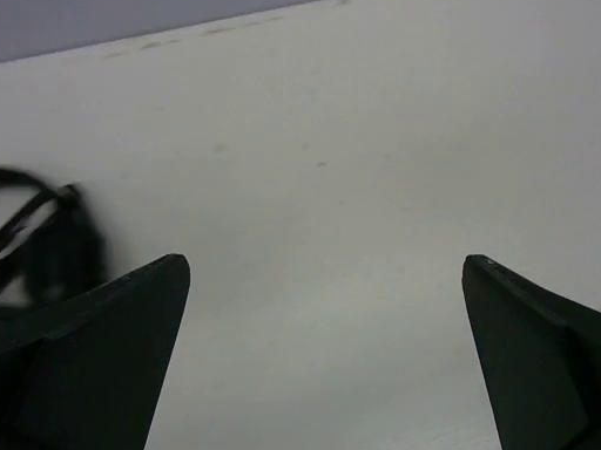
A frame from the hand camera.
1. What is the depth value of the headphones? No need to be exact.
Looks like 37 cm.
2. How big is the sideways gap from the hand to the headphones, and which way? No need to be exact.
Around 23 cm left.
